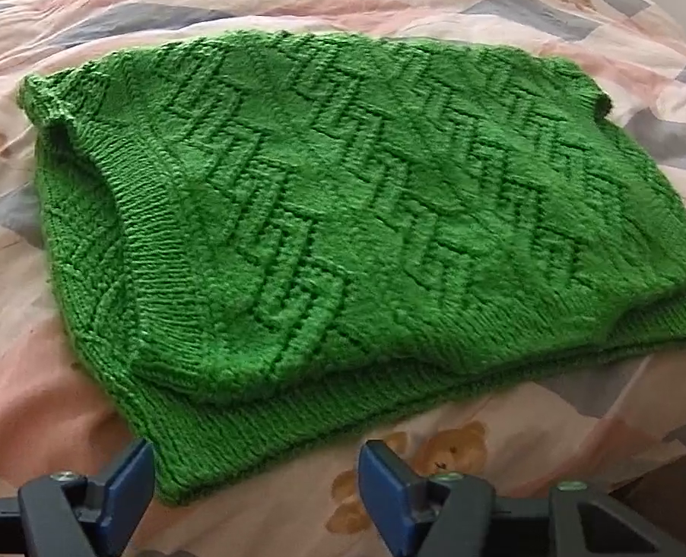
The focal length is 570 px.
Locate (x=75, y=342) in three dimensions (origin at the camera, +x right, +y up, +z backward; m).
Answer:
(-0.102, -0.024, -0.199)

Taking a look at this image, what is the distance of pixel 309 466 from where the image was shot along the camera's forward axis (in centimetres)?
20.7

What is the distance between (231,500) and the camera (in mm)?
193

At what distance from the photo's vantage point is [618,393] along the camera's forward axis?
271mm

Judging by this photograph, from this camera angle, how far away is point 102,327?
204 mm

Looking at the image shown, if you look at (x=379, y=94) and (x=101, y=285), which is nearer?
(x=101, y=285)

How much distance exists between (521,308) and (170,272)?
6.08 inches

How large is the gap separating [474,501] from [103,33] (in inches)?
20.46

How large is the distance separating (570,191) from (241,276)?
0.629 feet

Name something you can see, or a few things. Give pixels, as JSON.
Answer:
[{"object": "chunky green cable-knit sweater", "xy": [344, 225]}]

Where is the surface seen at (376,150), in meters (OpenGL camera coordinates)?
(0.019, 0.070, -0.307)

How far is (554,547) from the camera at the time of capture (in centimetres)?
7.3

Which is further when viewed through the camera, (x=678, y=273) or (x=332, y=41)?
(x=332, y=41)

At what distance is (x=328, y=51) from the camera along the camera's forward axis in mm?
348

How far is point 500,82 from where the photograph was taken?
0.39 m

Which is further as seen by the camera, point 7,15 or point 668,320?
point 7,15

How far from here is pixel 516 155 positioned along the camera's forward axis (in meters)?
0.32

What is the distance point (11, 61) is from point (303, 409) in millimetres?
406
